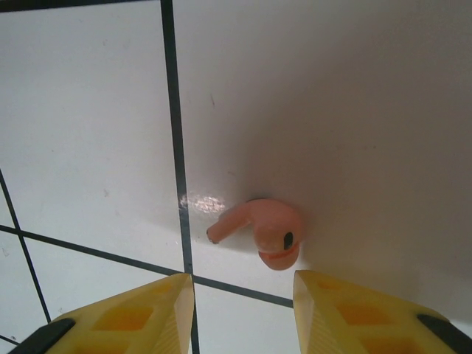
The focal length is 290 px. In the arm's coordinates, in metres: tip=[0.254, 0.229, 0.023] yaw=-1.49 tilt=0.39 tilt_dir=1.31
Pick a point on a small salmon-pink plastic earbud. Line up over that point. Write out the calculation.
Small salmon-pink plastic earbud: at (269, 230)
Spot straight below the gripper: (254, 264)
Offset right in the image ~ 0.008 m
Offset up in the image ~ 0.021 m
Image right, in the arm's axes = (cos(yaw), sin(yaw)) = (cos(-1.49), sin(-1.49)) = (0.081, -0.997)
Image up, in the arm's axes = (-sin(yaw), cos(yaw)) = (0.997, 0.081)
Move = offset right * image right + offset up * image up = 0.008 * (0.081, -0.997) + 0.021 * (0.997, 0.081) = (0.022, -0.006) m
New position = tip + move = (0.254, 0.229) + (0.022, -0.006) = (0.276, 0.223) m
Length of the move = sqrt(0.022**2 + (-0.006)**2) = 0.023 m
Lined up before moving (within 0.02 m)? 0.023 >= 0.02, so no
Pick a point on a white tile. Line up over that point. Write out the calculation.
White tile: at (354, 110)
Spot straight below the gripper: (254, 264)
Offset right in the image ~ 0.027 m
Offset up in the image ~ 0.054 m
Image right, in the arm's axes = (cos(yaw), sin(yaw)) = (cos(-1.49), sin(-1.49)) = (0.081, -0.997)
Image up, in the arm's axes = (-sin(yaw), cos(yaw)) = (0.997, 0.081)
Move = offset right * image right + offset up * image up = 0.027 * (0.081, -0.997) + 0.054 * (0.997, 0.081) = (0.056, -0.023) m
New position = tip + move = (0.254, 0.229) + (0.056, -0.023) = (0.310, 0.206) m
Length of the move = sqrt(0.056**2 + (-0.023)**2) = 0.061 m
Lined up before moving (within 0.02 m)? 0.061 >= 0.02, so no
